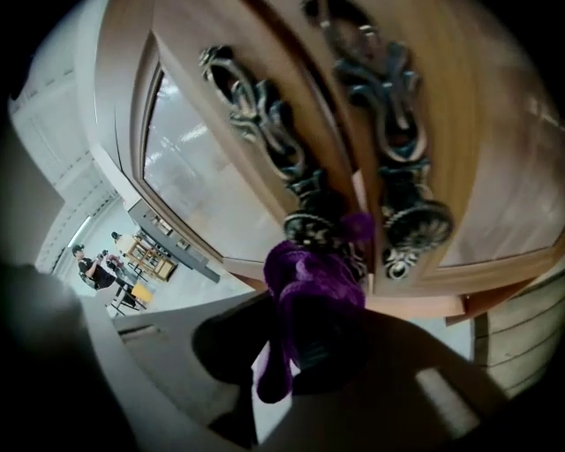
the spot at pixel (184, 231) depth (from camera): 8.9 inches
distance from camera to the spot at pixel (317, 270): 3.9 inches
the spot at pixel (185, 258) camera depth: 30.5 inches
